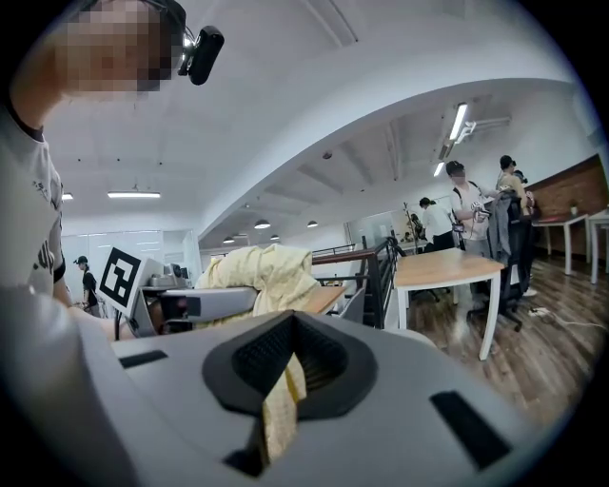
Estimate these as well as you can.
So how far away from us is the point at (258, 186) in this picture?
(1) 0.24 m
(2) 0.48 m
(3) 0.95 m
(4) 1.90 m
4
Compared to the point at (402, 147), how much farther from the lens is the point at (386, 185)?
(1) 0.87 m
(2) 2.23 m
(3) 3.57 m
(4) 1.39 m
2
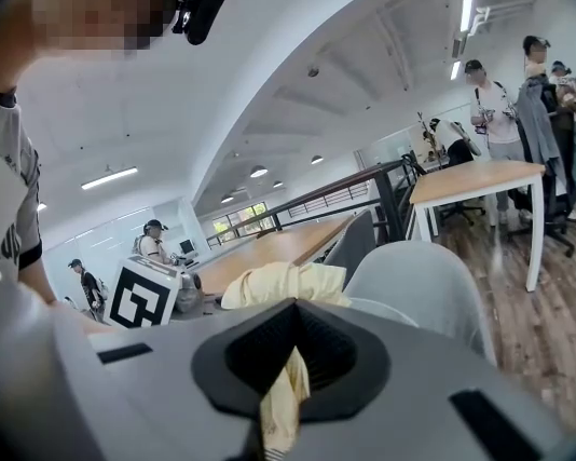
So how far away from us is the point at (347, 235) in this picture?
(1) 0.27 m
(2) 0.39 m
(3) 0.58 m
3
